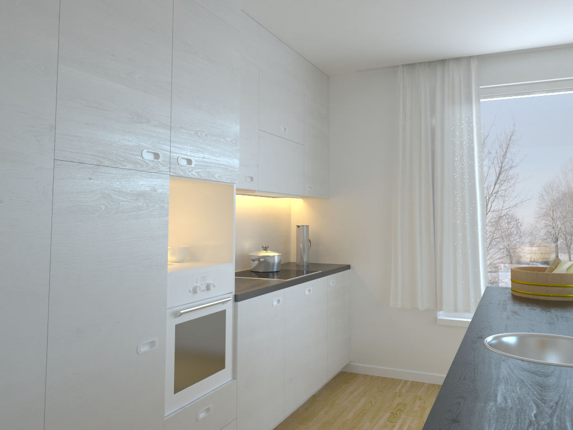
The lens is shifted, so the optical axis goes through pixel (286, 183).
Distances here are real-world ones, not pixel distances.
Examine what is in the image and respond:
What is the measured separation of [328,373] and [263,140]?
6.29ft

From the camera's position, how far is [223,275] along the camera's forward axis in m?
2.59

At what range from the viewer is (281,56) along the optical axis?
3746 mm

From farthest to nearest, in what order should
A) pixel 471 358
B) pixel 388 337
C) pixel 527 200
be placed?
pixel 388 337 → pixel 527 200 → pixel 471 358

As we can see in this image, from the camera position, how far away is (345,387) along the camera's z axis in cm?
402

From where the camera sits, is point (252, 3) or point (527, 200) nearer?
point (252, 3)

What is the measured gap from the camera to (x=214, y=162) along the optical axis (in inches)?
98.6

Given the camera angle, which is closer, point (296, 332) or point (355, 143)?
point (296, 332)

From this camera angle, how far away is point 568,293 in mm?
2511

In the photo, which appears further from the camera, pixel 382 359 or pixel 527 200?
pixel 382 359

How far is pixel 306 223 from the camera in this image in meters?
4.69

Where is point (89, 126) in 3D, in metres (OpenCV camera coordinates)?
(-0.71, -0.21, 1.77)

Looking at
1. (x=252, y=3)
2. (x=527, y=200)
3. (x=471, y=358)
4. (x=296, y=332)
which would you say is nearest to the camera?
(x=471, y=358)

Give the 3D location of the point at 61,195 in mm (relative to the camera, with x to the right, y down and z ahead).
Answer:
(-752, 38, 1654)

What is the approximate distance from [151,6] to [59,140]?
77 cm

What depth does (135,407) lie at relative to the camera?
1.94 m

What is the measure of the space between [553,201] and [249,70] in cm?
260

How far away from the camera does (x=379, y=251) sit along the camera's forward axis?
438 cm

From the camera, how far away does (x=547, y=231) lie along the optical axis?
3.93 meters

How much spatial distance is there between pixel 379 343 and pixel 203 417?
2333mm

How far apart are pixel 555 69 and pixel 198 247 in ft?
10.2

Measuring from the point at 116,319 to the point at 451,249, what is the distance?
2.94 meters

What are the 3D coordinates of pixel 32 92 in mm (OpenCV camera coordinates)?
(-803, -289, 1563)
